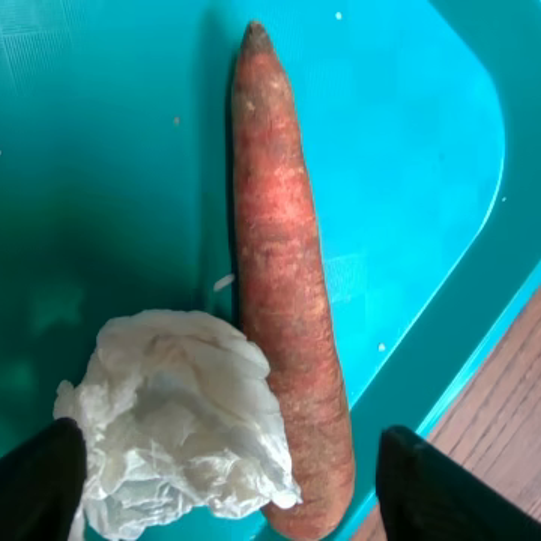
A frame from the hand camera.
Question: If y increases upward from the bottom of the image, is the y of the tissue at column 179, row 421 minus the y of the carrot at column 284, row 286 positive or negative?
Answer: Negative

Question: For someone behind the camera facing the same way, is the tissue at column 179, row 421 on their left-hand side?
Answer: Yes

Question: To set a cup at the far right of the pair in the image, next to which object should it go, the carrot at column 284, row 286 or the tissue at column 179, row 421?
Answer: The carrot

